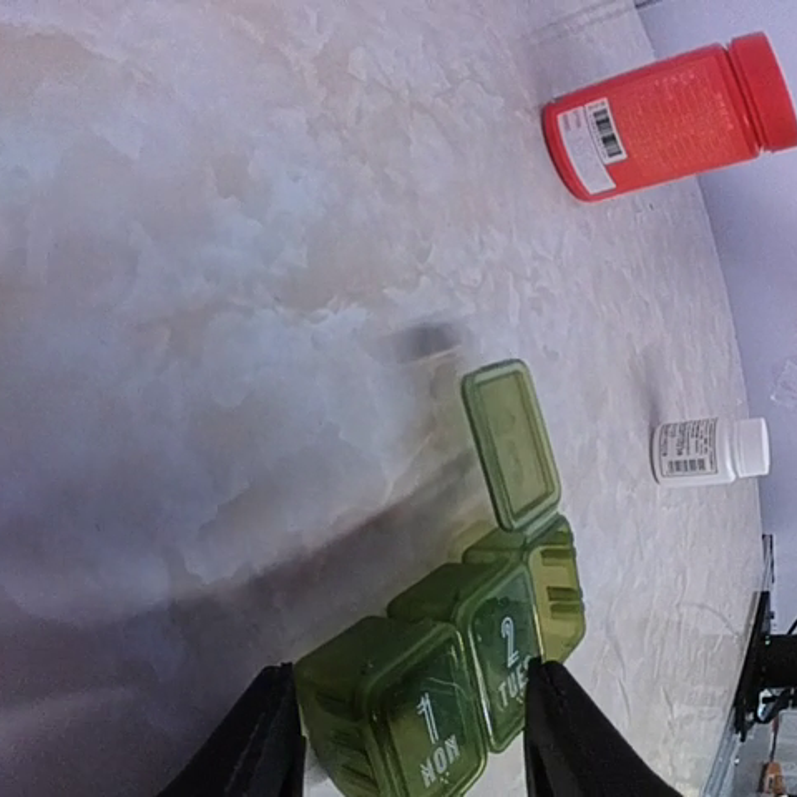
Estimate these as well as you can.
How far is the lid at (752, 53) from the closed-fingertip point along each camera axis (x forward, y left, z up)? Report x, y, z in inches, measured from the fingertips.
(3.0, -5.2, 7.2)
